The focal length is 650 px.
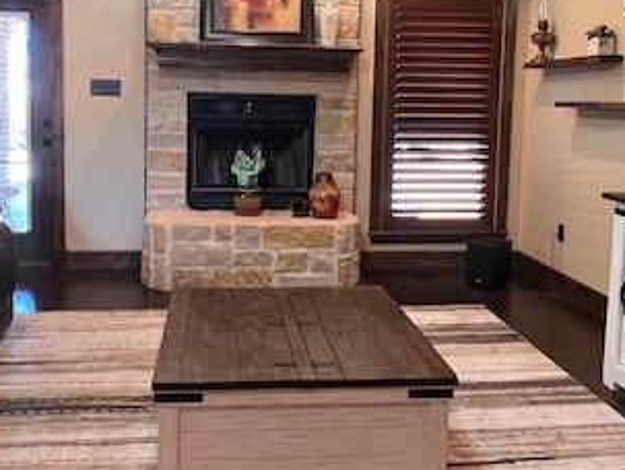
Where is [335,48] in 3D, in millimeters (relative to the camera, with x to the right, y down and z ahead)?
(151, -1273, 4264)

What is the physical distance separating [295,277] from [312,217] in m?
0.42

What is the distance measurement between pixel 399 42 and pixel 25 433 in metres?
3.54

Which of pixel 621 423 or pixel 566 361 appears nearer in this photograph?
pixel 621 423

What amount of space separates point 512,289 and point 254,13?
2.58m

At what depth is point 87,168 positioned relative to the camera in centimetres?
453

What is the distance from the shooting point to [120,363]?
10.2ft

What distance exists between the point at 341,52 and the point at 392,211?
4.27 ft

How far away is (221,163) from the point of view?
15.0 feet

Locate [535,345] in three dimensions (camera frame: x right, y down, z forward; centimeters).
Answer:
(114, 55, 352)

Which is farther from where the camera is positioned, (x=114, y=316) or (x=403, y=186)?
(x=403, y=186)

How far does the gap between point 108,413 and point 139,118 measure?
8.10 feet

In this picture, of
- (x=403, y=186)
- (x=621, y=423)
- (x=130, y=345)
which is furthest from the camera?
(x=403, y=186)

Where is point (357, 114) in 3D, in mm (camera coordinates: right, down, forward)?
(331, -906, 4731)

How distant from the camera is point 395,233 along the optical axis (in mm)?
4954

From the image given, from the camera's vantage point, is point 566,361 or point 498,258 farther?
point 498,258

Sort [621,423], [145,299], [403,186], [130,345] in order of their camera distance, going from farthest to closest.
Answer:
[403,186] > [145,299] > [130,345] > [621,423]

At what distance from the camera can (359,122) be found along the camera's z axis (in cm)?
478

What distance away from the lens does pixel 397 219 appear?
4952 mm

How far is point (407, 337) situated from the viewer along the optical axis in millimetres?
2273

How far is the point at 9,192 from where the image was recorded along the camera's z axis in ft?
15.0

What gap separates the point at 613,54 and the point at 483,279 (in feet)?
5.42

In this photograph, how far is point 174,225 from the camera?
13.8ft
